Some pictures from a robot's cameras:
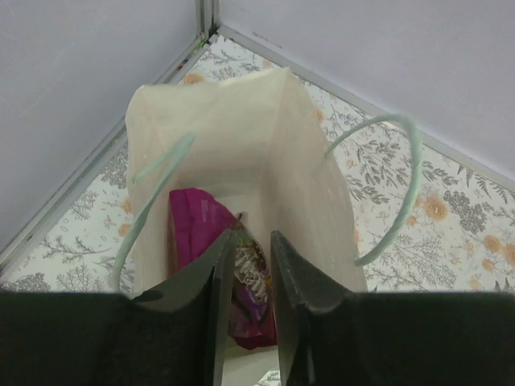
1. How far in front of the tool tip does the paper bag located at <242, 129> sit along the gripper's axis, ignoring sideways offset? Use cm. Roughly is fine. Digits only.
16
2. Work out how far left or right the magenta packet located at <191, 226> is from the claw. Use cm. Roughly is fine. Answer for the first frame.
left 6
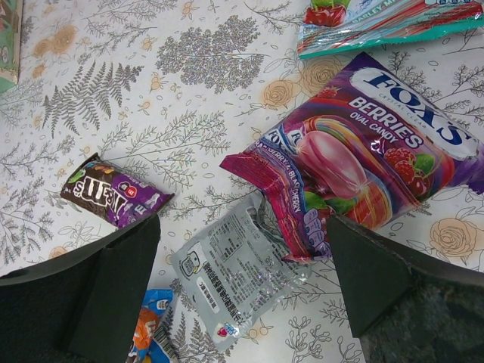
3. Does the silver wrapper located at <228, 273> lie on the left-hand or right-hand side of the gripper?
left
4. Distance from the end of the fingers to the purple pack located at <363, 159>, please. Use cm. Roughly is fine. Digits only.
9
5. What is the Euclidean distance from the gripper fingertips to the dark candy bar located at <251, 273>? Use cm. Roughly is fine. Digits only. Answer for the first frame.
20
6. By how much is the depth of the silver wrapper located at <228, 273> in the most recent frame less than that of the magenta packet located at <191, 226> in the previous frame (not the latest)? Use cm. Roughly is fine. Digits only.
9
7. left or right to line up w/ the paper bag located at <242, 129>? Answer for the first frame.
left
